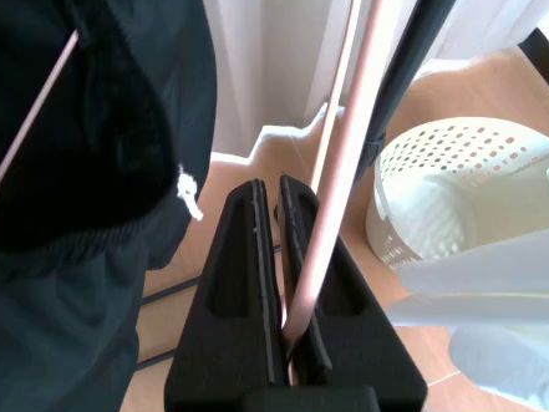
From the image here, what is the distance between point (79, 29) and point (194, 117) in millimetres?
149

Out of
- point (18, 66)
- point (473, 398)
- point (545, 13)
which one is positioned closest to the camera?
point (18, 66)

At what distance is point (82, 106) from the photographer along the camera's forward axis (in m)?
0.257

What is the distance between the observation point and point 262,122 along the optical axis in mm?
1238

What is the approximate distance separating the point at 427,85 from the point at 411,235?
529 millimetres

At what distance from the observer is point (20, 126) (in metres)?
0.242

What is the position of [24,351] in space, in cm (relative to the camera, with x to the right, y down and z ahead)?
(-13.9, 8.1, 21.4)

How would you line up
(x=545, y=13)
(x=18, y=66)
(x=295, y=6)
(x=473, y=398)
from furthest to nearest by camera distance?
1. (x=545, y=13)
2. (x=473, y=398)
3. (x=295, y=6)
4. (x=18, y=66)

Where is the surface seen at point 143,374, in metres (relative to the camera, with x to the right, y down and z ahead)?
(-0.361, 0.463, 1.089)

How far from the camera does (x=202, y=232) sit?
4.006 ft

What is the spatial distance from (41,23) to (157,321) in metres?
1.020

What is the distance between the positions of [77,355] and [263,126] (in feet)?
3.561

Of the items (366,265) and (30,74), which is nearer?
(30,74)

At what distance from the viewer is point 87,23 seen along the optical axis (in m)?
0.251

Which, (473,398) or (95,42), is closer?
(95,42)

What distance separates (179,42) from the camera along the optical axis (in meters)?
0.312

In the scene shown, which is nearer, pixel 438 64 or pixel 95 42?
pixel 95 42

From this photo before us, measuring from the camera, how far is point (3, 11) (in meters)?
0.227

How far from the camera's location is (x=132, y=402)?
3.489ft

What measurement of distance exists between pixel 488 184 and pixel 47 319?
3.808ft

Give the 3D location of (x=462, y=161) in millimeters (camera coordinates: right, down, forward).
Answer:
(504, -121, 1150)

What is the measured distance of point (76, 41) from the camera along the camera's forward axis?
252mm

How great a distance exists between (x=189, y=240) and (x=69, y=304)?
982 mm
